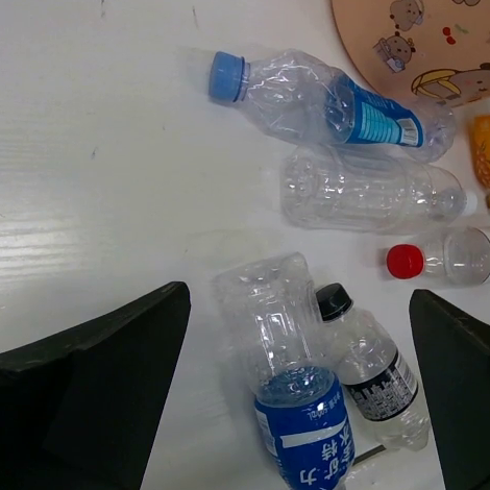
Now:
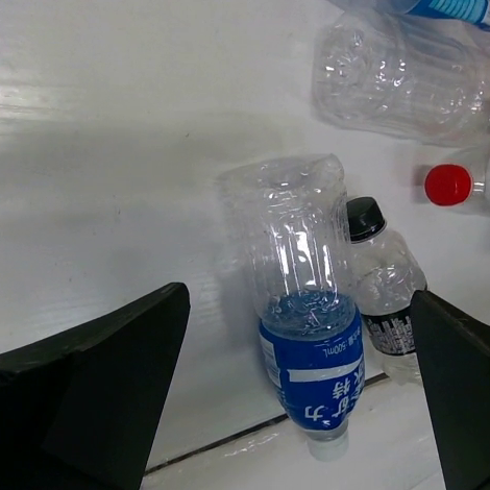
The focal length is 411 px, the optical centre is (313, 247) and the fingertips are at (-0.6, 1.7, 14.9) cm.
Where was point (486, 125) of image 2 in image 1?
[426, 214]
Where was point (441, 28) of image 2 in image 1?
[374, 148]
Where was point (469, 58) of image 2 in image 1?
[399, 167]
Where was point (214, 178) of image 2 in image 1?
[209, 282]
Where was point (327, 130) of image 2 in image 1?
[297, 232]
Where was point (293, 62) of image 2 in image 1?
[264, 185]
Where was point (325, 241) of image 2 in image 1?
[297, 320]
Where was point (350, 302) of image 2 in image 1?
[327, 371]
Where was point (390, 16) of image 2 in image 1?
[330, 146]
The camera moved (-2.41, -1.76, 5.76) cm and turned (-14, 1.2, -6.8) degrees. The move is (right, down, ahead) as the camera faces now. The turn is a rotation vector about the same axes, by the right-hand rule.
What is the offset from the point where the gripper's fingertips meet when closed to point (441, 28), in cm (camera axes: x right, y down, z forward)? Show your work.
In image 1: (374, 148)
Lens distortion: small
With the camera's turn undone = (374, 148) rotated by (14, -1.2, 6.8) degrees = (389, 42)
Shift in x = 389 - 441 = -52 px
Pixels from centre = 389 - 313 = 76 px
Depth = (focal length × move right - pixels from centre × move ahead) / shift = (411 × (-2.41) - 76 × 5.76) / (-52) = (-990.51 - 437.76) / (-52) = -1428.27 / (-52) = 27.5 cm
Right of the camera ≈ 8.6 cm
Down from the camera ≈ -14.8 cm
Offset = (right, down, depth) - fingertips = (8.6, -14.8, 27.5) - (-0.6, 1.7, 14.9) = (9.2, -16.5, 12.6) cm
Between the fingers? no
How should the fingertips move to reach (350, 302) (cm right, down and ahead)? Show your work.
In image 1: (327, 371)
Lens distortion: small
With the camera's turn undone = (327, 371) rotated by (14, -1.2, 6.8) degrees = (310, 267)
Shift in x = 310 - 350 = -40 px
Pixels from centre = 310 - 313 = -3 px
Depth = (focal length × move right - pixels from centre × move ahead) / shift = (411 × (-2.41) - (-3) × 5.76) / (-40) = (-990.51 - (-17.28)) / (-40) = -973.23 / (-40) = 24.3 cm
Right of the camera = (x - centre x) × depth / focal length = (350 - 313) × 24.3 / 411 = 2.2 cm
Down from the camera = (y - centre y) × depth / focal length = (302 - 247) × 24.3 / 411 = 3.3 cm
Offset = (right, down, depth) - fingertips = (2.2, 3.3, 24.3) - (-0.6, 1.7, 14.9) = (2.8, 1.6, 9.4) cm
Between the fingers? no
